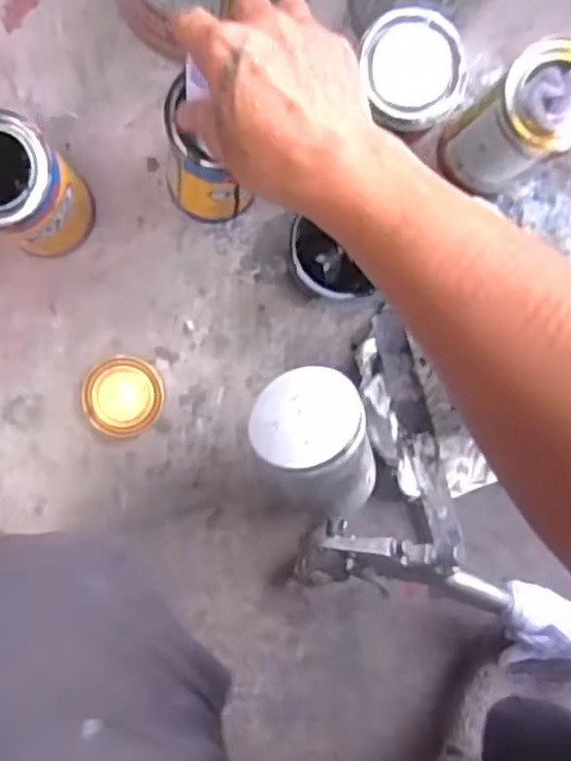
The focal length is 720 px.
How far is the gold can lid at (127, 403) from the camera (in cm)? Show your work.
Endpoints: (80, 398), (164, 398)
Actual size ≈ 6.9 cm
Size in the image = 164 − 80 = 84 px
Depth = focal length × actual size ÷ size in the image = 720 × 6.9 ÷ 84 = 59.1 cm
